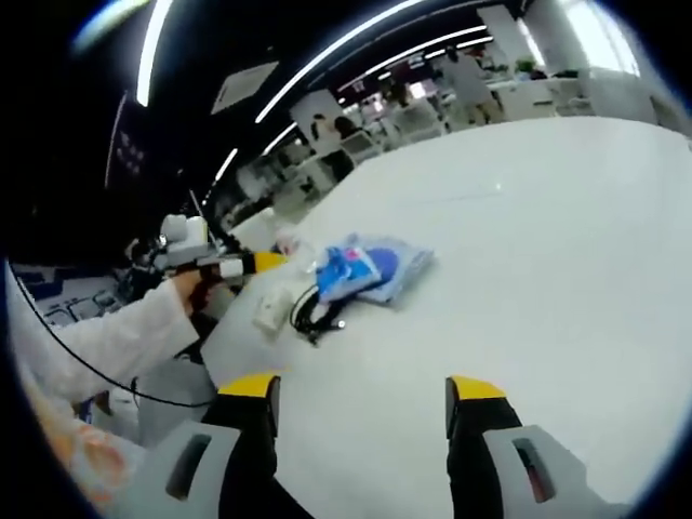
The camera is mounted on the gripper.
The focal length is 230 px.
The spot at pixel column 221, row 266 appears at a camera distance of 266 mm.
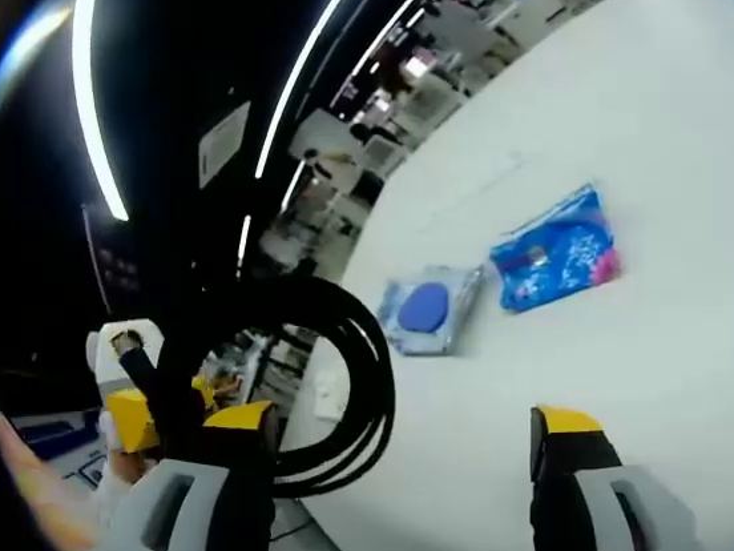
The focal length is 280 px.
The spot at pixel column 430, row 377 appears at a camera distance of 304 mm.
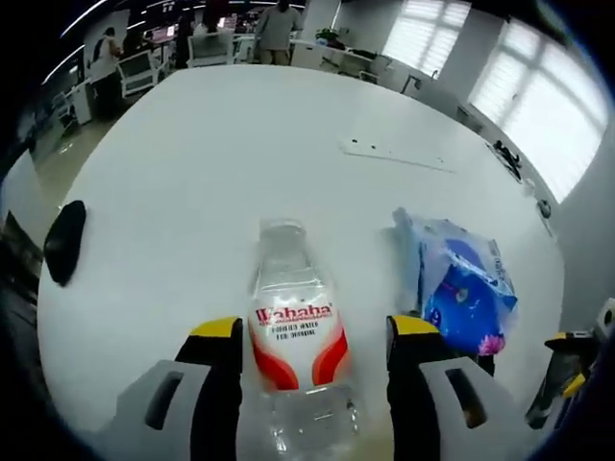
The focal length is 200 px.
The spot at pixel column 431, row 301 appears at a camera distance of 138 mm.
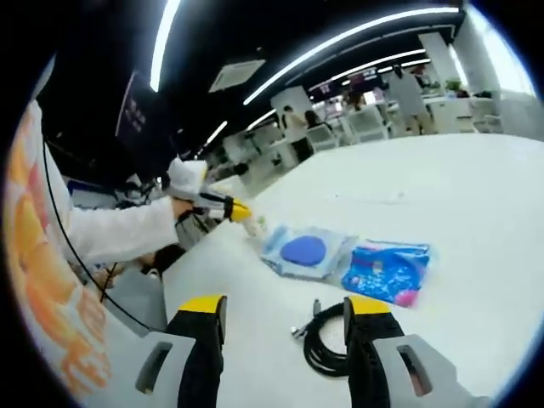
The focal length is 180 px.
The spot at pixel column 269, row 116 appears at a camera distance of 4605 mm.
